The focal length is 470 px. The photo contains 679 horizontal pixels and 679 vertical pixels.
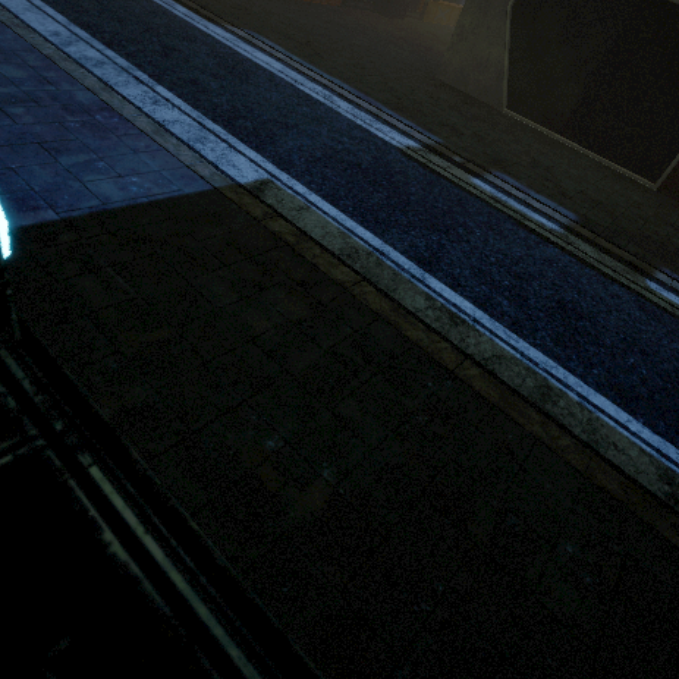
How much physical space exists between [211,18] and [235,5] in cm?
214

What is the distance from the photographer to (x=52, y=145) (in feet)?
15.7

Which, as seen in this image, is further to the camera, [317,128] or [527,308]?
[317,128]

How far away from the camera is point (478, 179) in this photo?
7853mm

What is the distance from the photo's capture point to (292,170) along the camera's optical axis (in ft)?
19.6

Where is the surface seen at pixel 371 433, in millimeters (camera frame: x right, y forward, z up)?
(228, 3347, -654)

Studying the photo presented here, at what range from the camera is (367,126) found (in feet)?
26.5

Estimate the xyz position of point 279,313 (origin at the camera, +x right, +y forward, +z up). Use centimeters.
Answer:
(-51, 397, 23)

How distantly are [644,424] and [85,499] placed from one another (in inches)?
192

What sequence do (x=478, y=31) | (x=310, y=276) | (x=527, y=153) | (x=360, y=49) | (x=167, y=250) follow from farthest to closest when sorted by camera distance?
(x=360, y=49) → (x=478, y=31) → (x=527, y=153) → (x=310, y=276) → (x=167, y=250)

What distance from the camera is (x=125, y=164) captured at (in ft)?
16.2

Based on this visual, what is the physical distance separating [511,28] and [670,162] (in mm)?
4904

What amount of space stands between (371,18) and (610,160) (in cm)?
1121

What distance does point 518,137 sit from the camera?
10.4m

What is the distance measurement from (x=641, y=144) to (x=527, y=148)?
2837 mm

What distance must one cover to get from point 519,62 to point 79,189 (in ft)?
36.4

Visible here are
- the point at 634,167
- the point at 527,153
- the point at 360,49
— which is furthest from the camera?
the point at 360,49

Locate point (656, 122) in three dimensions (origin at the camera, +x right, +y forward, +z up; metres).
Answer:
(6.96, 10.01, 4.79)

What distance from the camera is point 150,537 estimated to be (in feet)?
1.89

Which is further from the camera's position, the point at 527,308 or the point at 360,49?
the point at 360,49

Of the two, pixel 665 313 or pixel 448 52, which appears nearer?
pixel 665 313

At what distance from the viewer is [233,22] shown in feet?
34.5

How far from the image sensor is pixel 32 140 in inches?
188
